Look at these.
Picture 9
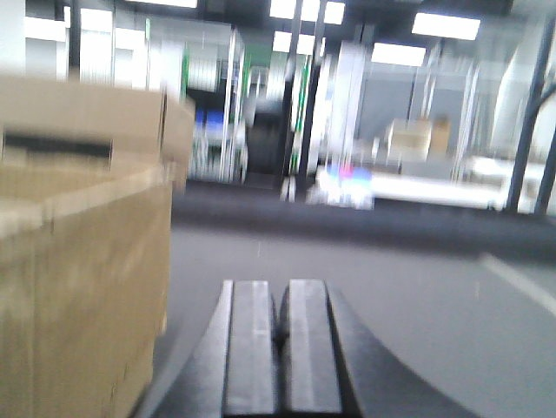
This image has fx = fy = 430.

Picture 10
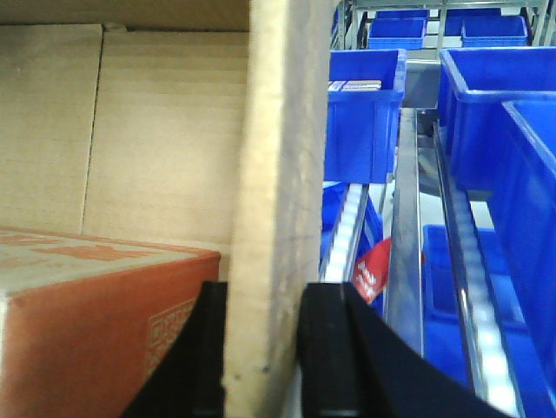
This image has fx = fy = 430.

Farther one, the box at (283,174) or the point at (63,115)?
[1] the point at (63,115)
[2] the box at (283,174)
1
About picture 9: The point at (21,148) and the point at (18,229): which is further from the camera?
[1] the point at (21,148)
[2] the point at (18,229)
1
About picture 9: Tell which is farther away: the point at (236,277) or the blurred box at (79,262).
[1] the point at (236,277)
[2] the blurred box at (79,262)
1
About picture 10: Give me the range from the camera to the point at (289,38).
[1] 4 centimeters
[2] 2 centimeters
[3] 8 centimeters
3
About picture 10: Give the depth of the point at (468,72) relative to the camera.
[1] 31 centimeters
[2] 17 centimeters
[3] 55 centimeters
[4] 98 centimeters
4
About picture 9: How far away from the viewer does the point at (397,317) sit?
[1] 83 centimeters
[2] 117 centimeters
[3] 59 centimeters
3
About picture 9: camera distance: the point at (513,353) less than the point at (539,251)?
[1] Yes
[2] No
1
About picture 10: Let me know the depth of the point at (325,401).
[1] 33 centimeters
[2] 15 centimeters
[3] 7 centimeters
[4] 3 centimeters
3
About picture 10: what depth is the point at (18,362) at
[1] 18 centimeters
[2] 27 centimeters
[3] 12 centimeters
3
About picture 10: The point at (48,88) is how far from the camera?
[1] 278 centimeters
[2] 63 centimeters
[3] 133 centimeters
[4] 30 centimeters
4
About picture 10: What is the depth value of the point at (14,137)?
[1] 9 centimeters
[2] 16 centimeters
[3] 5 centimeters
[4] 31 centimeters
4
